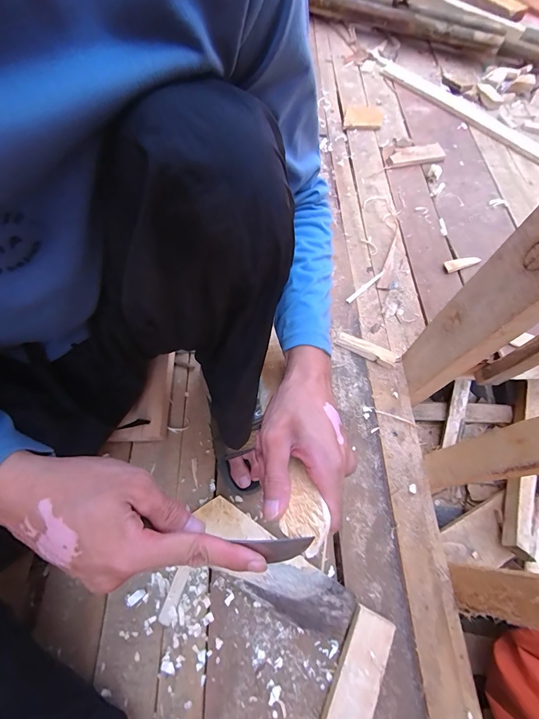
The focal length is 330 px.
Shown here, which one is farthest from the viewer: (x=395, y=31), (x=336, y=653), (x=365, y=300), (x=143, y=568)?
(x=395, y=31)

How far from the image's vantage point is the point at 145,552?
0.216 metres

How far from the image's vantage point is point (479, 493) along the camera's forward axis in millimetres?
872

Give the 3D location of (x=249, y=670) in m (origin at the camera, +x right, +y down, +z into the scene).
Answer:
(-0.027, 0.422, 0.443)

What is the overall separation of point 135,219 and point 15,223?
0.262ft

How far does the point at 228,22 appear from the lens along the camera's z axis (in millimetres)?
177

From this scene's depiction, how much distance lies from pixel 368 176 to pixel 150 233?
933 mm

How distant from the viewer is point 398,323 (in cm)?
71.3

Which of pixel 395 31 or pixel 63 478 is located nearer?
pixel 63 478

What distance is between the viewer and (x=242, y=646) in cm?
45.4

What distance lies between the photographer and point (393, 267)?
0.783m

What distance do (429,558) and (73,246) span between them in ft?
2.046

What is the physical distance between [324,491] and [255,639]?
0.366 meters

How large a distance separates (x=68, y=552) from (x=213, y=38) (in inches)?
12.43

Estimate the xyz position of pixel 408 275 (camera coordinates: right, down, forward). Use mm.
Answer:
(330, -199, 774)

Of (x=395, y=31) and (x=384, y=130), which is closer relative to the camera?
(x=384, y=130)

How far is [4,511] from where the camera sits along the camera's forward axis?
211mm

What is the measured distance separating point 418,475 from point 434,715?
303 mm

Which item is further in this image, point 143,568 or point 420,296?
point 420,296

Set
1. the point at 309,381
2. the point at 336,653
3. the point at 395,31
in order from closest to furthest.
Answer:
1. the point at 309,381
2. the point at 336,653
3. the point at 395,31

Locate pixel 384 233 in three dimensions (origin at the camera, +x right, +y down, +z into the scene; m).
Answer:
(0.296, -0.323, 0.837)

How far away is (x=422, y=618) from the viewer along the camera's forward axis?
47.5cm

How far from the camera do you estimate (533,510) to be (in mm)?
766
